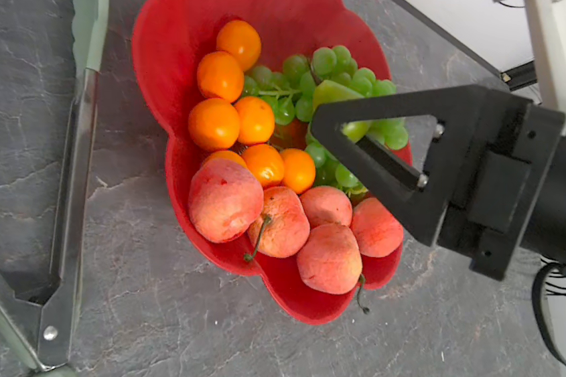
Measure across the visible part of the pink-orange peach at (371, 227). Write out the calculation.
Actual size ≈ 4.1 cm
Endpoints: (356, 208), (391, 252)
Size in pixels = √((391 - 356)² + (252 - 208)²) = 56 px
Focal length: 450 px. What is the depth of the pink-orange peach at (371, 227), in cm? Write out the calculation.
Distance = focal length × actual size / size in pixels = 450 × 4.1 / 56 = 32.9 cm
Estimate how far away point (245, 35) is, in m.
0.32
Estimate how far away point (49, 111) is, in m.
0.24
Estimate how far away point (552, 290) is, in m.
0.74
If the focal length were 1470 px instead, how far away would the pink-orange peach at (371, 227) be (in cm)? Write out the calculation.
Distance = focal length × actual size / size in pixels = 1470 × 4.1 / 56 = 107.6 cm
